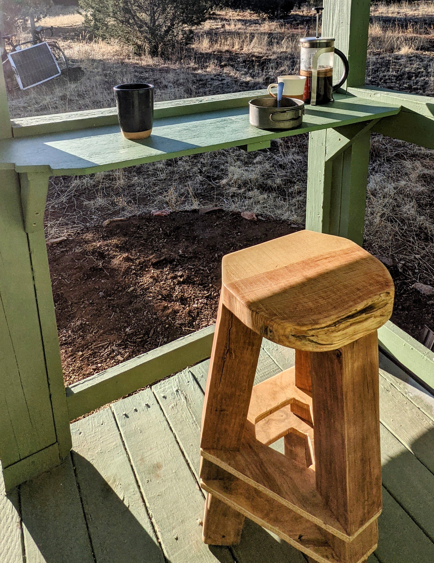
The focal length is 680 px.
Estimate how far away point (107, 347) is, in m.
2.766
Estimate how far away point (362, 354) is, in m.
1.327
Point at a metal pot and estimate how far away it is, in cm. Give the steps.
Position in the image: (276, 114)
Edges: (248, 112), (303, 113)
Apparent size = √((303 − 248)² + (113 − 112)²) = 55 px
Real size ≈ 13.7 cm
Distance from the camera = focal length × real size / apparent size = 680 × 13.7 / 55 = 169.4 cm
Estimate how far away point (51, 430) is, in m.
1.856
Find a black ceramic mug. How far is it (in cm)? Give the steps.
Position in the image: (135, 109)
Edges: (133, 84), (137, 138)
Apparent size = √((137 − 133)² + (138 − 84)²) = 54 px
Real size ≈ 13.0 cm
Distance from the camera = focal length × real size / apparent size = 680 × 13.0 / 54 = 163.7 cm
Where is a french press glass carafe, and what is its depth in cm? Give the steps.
Position in the image: (320, 67)
Edges: (317, 8), (321, 103)
Apparent size = √((321 − 317)² + (103 − 8)²) = 95 px
Real size ≈ 26.4 cm
Distance from the camera = focal length × real size / apparent size = 680 × 26.4 / 95 = 189.0 cm
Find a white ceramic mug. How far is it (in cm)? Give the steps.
Position in the image: (290, 87)
Edges: (267, 88), (304, 85)
Apparent size = √((304 − 267)² + (88 − 85)²) = 37 px
Real size ≈ 10.1 cm
Distance from the camera = focal length × real size / apparent size = 680 × 10.1 / 37 = 185.6 cm
